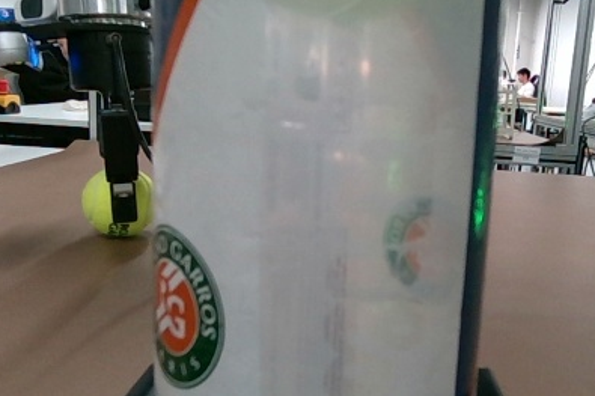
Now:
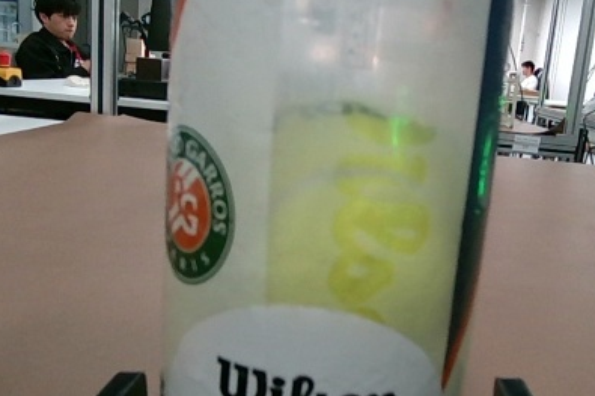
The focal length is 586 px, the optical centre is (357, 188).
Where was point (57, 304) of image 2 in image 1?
[54, 355]
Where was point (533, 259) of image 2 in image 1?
[539, 284]
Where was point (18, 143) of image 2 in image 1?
[17, 176]
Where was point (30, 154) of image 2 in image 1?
[28, 187]
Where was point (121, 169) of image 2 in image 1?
hidden
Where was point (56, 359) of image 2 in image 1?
out of view
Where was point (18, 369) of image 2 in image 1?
out of view
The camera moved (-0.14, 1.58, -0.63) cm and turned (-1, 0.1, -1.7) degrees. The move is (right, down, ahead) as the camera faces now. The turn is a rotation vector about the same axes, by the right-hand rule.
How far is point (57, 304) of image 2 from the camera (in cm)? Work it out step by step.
Match in image 1: (54, 355)
Lens distortion: small
Corrected for the turn = (54, 355) rotated by (1, -0.1, 1.7) degrees = (49, 335)
Parallax in y = 335 - 304 = 31 px
Pixels from centre = 335 - 188 = 147 px
Depth = (focal length × move down - pixels from centre × move ahead) / parallax = (586 × 1.58 - 147 × (-0.63)) / 31 = (925.88 - (-92.61)) / 31 = 1018.49 / 31 = 32.9 cm
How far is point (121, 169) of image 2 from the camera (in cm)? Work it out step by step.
Match in image 1: hidden, so can't triangulate
Estimated depth ≈ 70.1 cm
